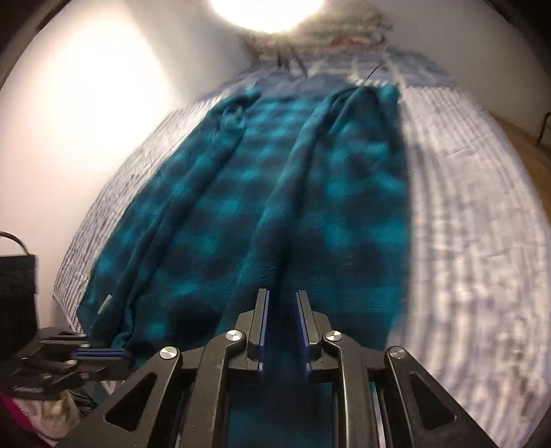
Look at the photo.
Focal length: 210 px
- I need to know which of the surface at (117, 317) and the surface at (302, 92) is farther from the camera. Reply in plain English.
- Out of the surface at (117, 317) and the surface at (302, 92), the one further from the camera is the surface at (302, 92).
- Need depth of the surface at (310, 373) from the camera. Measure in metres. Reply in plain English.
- The distance from the camera to the surface at (310, 373) is 0.067 m.
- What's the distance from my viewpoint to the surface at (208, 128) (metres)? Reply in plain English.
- The photo places the surface at (208, 128) at a depth of 0.329 m.
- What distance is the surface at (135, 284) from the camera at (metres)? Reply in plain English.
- The depth of the surface at (135, 284) is 0.206 m.
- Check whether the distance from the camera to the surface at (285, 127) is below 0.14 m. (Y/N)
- N
